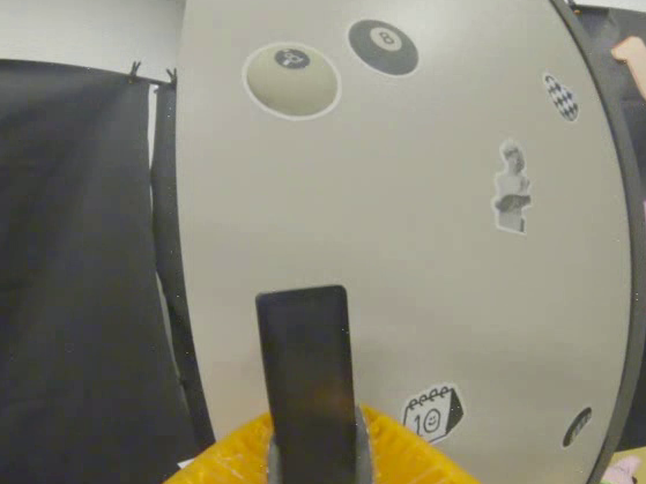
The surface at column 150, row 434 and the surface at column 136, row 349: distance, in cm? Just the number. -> 33.3
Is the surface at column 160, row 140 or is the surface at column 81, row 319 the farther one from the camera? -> surface at column 160, row 140
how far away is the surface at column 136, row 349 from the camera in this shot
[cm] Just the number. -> 102.0
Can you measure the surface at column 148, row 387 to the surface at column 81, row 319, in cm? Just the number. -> 33.2
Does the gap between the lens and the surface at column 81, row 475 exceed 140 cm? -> no
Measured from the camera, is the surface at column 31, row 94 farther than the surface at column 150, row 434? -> no
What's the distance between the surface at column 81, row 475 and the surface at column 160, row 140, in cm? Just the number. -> 127.3
